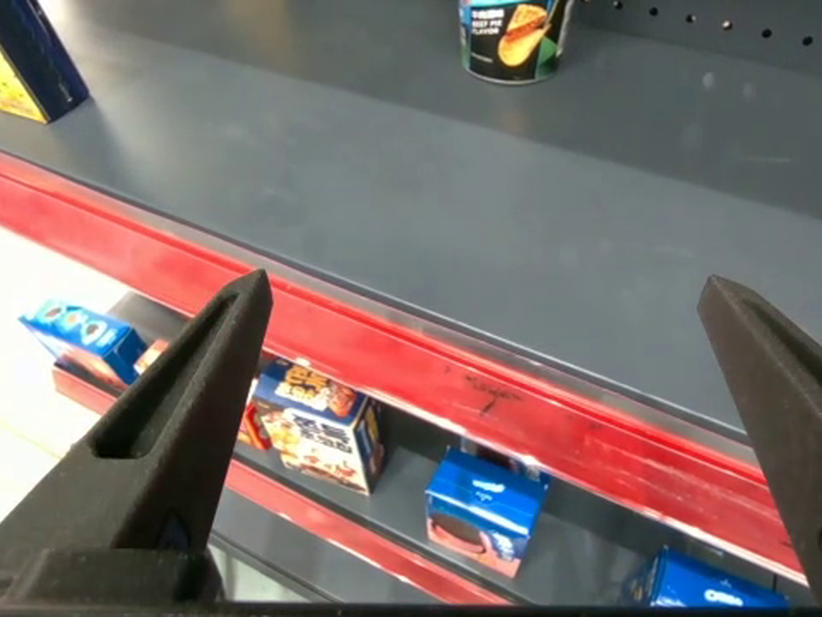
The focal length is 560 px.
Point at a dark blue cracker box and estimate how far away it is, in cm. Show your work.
Location: (483, 503)
Edge pixels: (429, 489), (532, 532)
Apparent size = sqrt((532 - 429)^2 + (532 - 489)^2) = 112 px
Physical size: about 8.8 cm
Depth = focal length * physical size / apparent size = 560 * 8.8 / 112 = 44.0 cm
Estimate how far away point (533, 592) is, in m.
0.52
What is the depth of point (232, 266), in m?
0.29
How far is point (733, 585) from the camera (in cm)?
39.6
